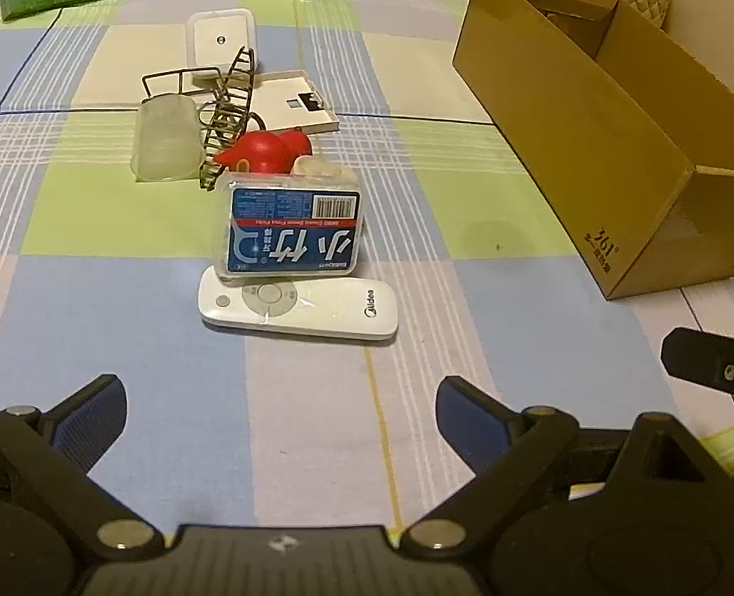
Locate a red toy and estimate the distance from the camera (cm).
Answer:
[267,151], 34.5 cm

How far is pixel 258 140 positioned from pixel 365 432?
0.20 meters

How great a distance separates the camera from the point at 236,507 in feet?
0.79

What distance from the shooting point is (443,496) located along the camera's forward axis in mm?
271

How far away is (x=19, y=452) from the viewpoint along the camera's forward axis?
0.07 m

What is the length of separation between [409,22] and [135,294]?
1.673 ft

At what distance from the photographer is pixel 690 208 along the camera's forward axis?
31.8 centimetres

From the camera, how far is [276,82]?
1.525ft

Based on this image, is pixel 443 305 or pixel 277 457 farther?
pixel 443 305

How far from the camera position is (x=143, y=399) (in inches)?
10.27

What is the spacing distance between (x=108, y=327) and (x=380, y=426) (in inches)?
6.46

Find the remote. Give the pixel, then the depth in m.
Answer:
[299, 309], 0.304 m

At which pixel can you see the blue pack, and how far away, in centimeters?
(290,230), 29.6 centimeters

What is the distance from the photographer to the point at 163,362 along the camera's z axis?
0.28 metres

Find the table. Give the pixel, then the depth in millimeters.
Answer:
(9,312), 265 millimeters

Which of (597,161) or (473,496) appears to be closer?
(473,496)

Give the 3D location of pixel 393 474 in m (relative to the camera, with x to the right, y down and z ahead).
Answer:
(0.016, 0.094, 0.273)

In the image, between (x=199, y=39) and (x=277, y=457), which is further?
(x=199, y=39)

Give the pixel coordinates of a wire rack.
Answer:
(228, 116)

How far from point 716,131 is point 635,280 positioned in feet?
0.76

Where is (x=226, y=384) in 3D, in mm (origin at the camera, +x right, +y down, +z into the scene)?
(-75, 48, 280)

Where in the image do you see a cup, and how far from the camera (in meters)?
(164, 148), 0.352 meters

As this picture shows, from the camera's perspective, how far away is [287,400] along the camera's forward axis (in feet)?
0.93
